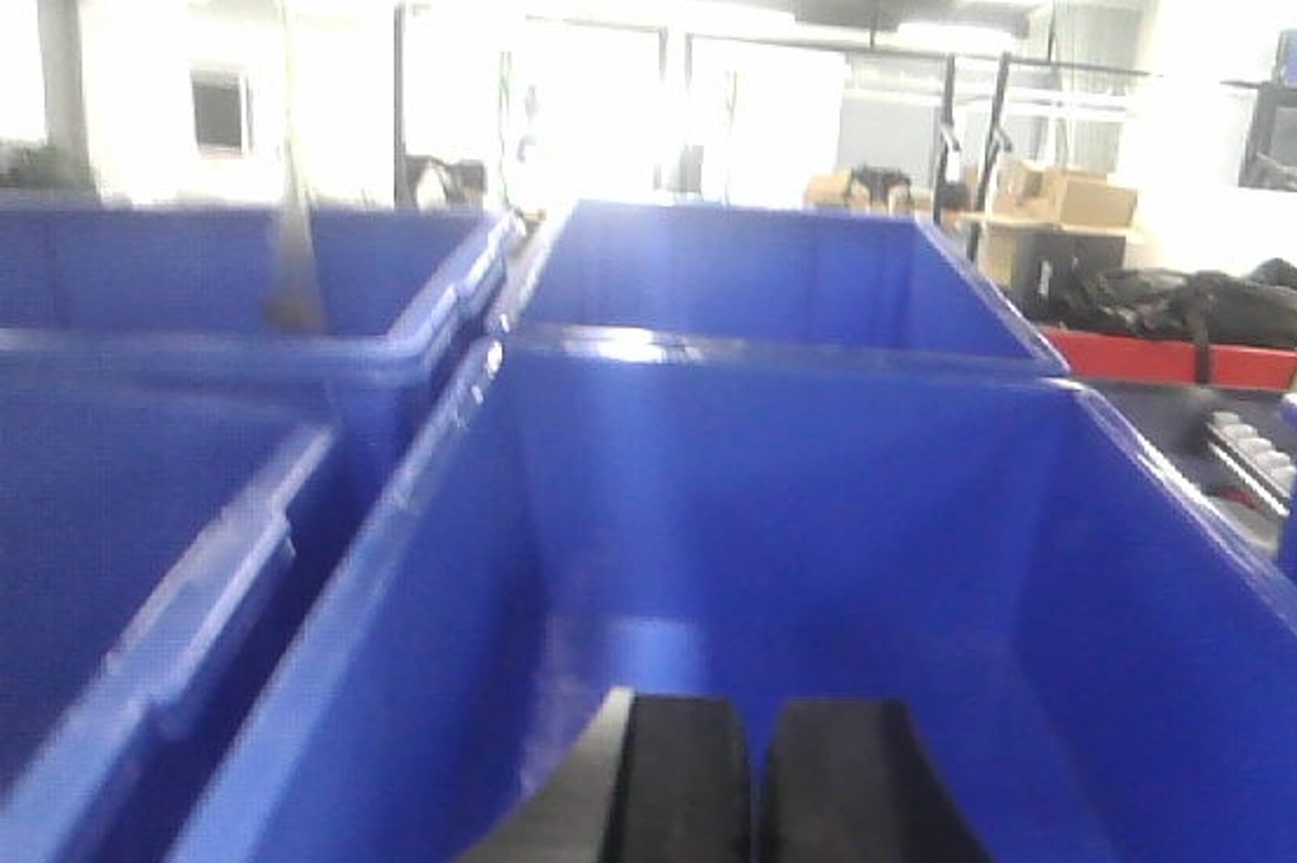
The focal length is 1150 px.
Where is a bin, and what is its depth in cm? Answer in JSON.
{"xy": [868, 287], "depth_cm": 107.5}
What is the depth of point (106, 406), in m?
0.52
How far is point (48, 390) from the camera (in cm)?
51.6
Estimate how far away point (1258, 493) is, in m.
1.01
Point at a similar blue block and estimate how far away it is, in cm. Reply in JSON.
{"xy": [1258, 850], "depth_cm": 42.2}
